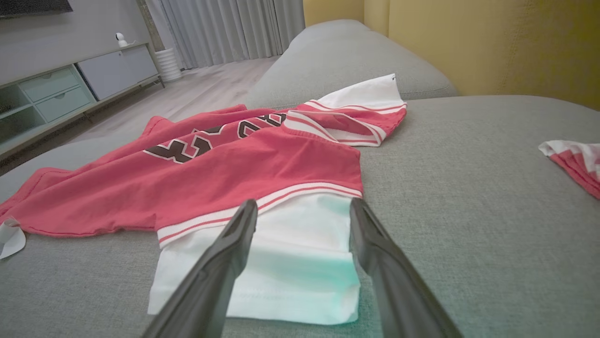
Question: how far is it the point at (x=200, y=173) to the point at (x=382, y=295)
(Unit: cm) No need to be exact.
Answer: A string stretched from the point at (x=200, y=173) to the point at (x=382, y=295) would measure 20 cm.

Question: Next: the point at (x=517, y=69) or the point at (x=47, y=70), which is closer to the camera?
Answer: Of the point at (x=47, y=70) and the point at (x=517, y=69), the one nearer the lens is the point at (x=517, y=69).

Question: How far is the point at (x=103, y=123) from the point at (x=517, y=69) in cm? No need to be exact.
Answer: The straight-line distance between the point at (x=103, y=123) and the point at (x=517, y=69) is 261 cm.

